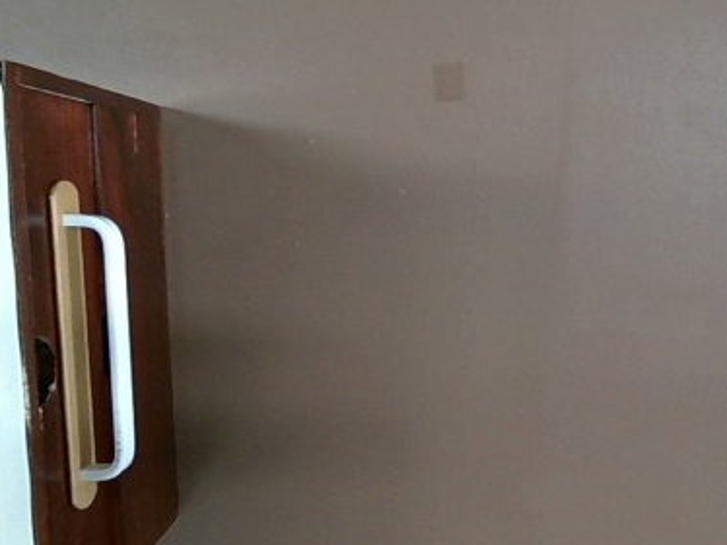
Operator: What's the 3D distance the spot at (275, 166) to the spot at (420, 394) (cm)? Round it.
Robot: 22 cm.
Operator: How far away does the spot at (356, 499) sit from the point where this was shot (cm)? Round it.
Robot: 65 cm.
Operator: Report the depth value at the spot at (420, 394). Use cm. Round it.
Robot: 63 cm.
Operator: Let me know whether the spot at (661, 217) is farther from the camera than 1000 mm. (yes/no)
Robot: No.
